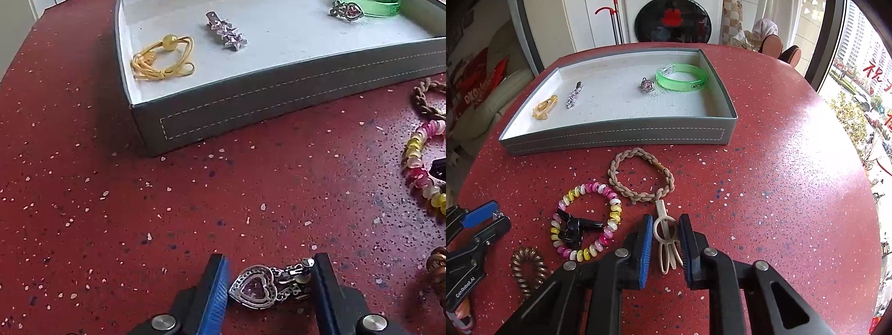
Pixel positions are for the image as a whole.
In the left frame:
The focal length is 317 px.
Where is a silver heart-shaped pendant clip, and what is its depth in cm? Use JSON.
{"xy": [262, 285], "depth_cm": 12.3}
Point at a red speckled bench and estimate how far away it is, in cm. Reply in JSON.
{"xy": [71, 221], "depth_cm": 14.5}
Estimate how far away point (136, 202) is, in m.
0.151
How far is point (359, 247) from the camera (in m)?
0.136
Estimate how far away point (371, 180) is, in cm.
15.8
